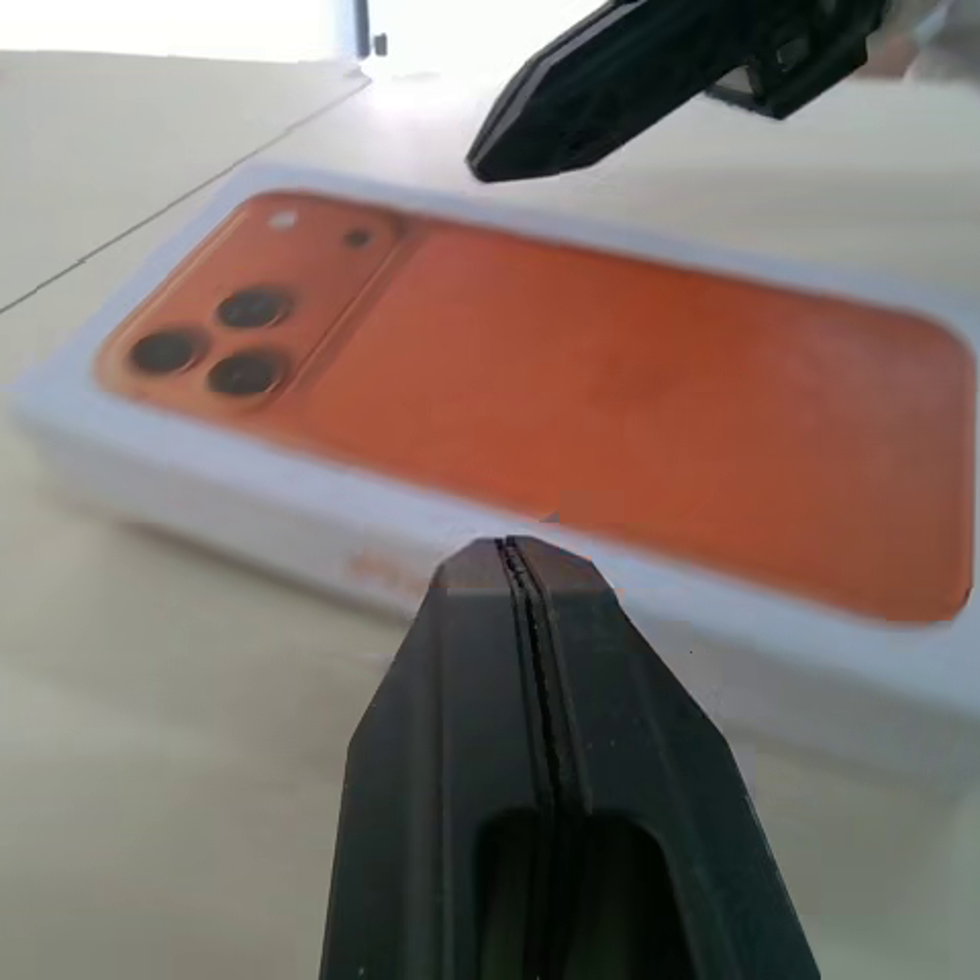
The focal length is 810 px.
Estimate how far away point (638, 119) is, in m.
0.189
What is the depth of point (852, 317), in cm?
16.8
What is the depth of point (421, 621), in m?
0.078
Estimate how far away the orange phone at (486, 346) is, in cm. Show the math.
Physical span ≈ 17.3 cm
Edge pixels: (186, 258), (970, 489)
Span in pixels = √((970 - 186)² + (489 - 258)²) = 817 px
Distance from the camera = focal length × physical span / span in pixels = 810 × 17.3 / 817 = 17.2 cm
